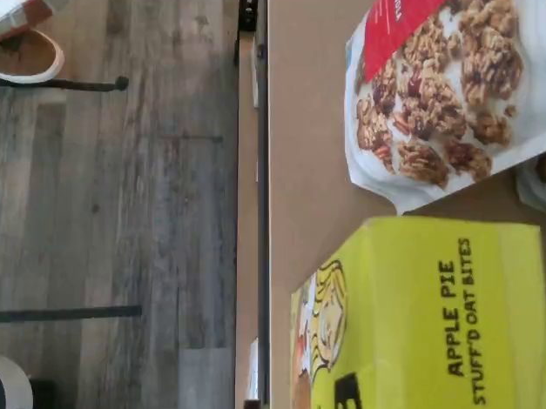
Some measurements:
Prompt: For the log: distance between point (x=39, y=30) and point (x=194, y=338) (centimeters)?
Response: I'd say 72.5 cm.

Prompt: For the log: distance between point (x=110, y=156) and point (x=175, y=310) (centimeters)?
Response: I'd say 33.5 cm.

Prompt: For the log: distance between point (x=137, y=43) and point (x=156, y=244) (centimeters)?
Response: I'd say 44.9 cm.

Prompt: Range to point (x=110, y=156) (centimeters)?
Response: Somewhere near 105.6 cm.

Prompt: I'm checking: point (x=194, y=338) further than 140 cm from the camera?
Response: no

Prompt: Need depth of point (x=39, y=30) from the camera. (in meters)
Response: I'd say 1.133 m.

